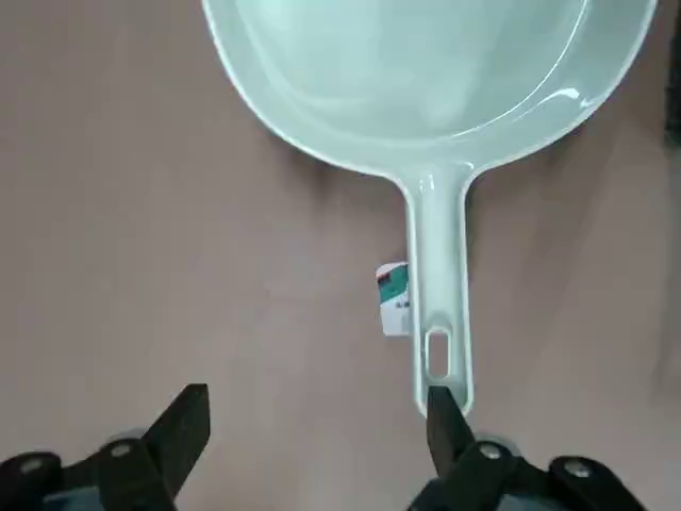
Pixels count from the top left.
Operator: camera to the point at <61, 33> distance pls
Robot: 249 millimetres.
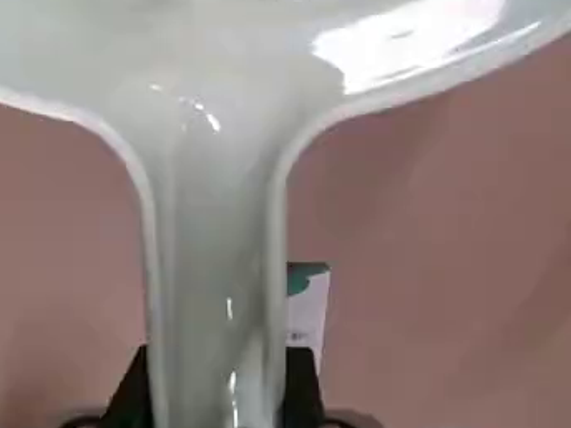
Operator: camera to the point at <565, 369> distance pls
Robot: 517 millimetres.
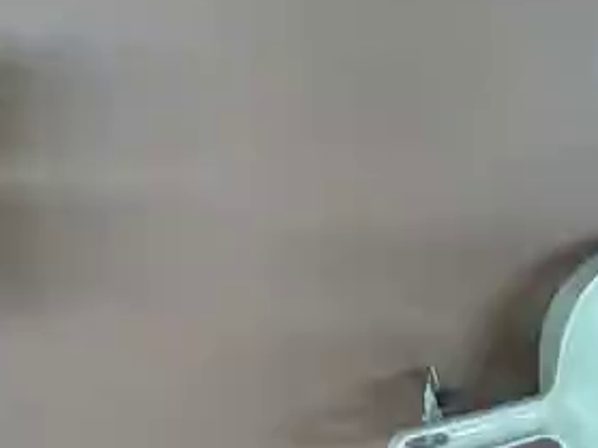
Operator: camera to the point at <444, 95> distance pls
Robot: 627 millimetres.
